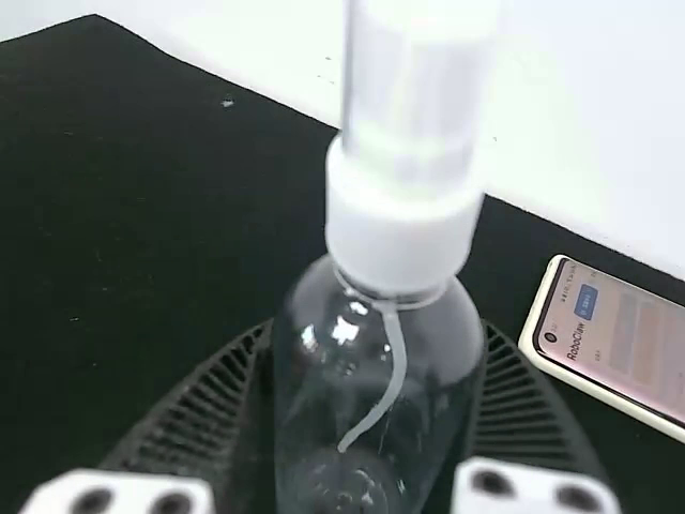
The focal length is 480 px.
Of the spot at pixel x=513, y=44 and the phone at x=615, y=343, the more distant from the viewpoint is the spot at pixel x=513, y=44.
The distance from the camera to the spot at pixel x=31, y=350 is 6.9 inches.
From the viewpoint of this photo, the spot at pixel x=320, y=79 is 14.0 inches away.
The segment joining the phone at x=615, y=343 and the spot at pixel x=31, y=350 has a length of 9.0 inches.
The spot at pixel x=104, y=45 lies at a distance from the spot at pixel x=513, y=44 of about 11.3 inches.
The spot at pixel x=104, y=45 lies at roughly 14.2 inches from the camera.
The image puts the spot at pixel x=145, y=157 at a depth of 10.6 inches.
